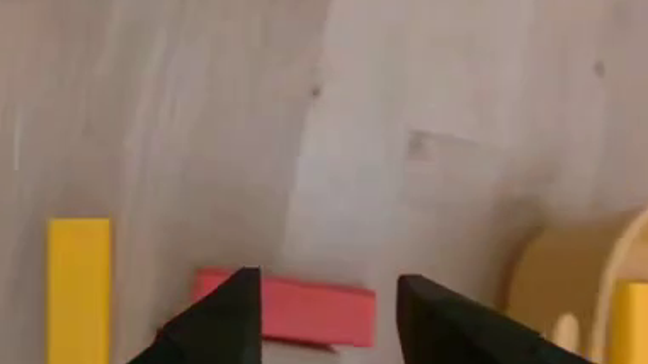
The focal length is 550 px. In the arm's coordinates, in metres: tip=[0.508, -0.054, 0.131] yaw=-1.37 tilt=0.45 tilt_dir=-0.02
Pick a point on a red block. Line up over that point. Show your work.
Red block: at (303, 308)
Spot straight below the gripper: (266, 262)
Error right in the picture: about 0.015 m
Error up in the picture: about -0.018 m
Picture right, in the arm's axes = (cos(yaw), sin(yaw)) = (cos(-1.37), sin(-1.37)) = (0.199, -0.980)
Picture up, in the arm's axes = (-sin(yaw), cos(yaw)) = (0.980, 0.199)
Move = error right * picture right + error up * picture up = 0.015 * (0.199, -0.980) + (-0.018) * (0.980, 0.199) = (-0.015, -0.018) m
New position = tip + move = (0.508, -0.054) + (-0.015, -0.018) = (0.493, -0.072) m
Distance to move = sqrt((-0.015)^2 + (-0.018)^2) = 0.023 m
Lined up before the move (within 0.02 m)? 0.023 >= 0.02, so no
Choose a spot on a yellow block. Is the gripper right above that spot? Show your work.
Yellow block: at (79, 307)
Spot straight below the gripper: (266, 262)
Error right in the picture: about -0.076 m
Error up in the picture: about -0.016 m
Picture right, in the arm's axes = (cos(yaw), sin(yaw)) = (cos(-1.37), sin(-1.37)) = (0.199, -0.980)
Picture up, in the arm's axes = (-sin(yaw), cos(yaw)) = (0.980, 0.199)
Move = error right * picture right + error up * picture up = -0.076 * (0.199, -0.980) + (-0.016) * (0.980, 0.199) = (-0.031, 0.071) m
New position = tip + move = (0.508, -0.054) + (-0.031, 0.071) = (0.477, 0.017) m
Distance to move = sqrt((-0.031)^2 + 0.071^2) = 0.077 m
Lined up (within 0.02 m)? 0.077 >= 0.02, so no
